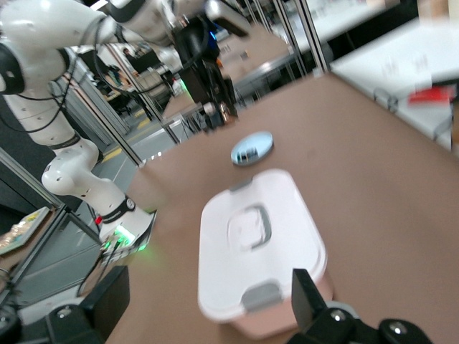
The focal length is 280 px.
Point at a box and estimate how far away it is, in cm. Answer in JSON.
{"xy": [260, 233], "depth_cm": 54.8}
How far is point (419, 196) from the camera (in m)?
0.61
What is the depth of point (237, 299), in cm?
46.3
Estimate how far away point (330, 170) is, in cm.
81.4
